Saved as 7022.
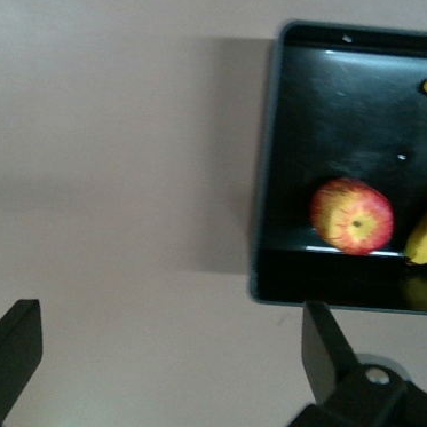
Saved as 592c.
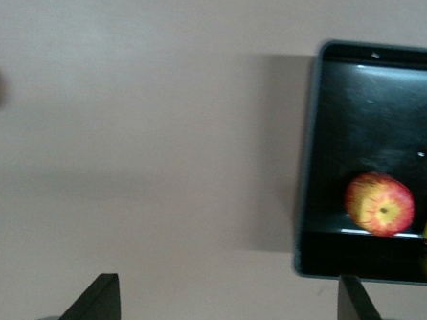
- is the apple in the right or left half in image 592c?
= right
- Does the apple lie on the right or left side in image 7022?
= right
